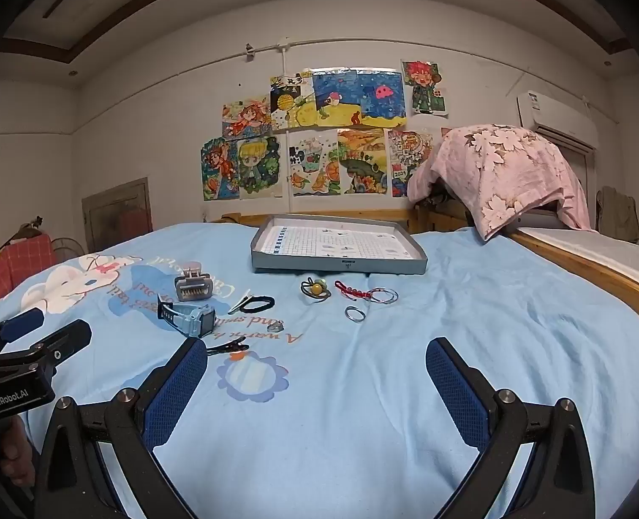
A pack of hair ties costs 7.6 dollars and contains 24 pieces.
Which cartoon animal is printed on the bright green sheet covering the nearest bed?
The sheet is light blue
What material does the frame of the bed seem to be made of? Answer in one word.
Wood
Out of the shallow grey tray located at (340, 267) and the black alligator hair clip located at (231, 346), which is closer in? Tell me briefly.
It's the black alligator hair clip.
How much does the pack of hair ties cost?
The pack of hair ties costs 7.6 dollars.
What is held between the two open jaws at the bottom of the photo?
Nothing
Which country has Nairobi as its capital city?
Nairobi is the capital city of Kenya.
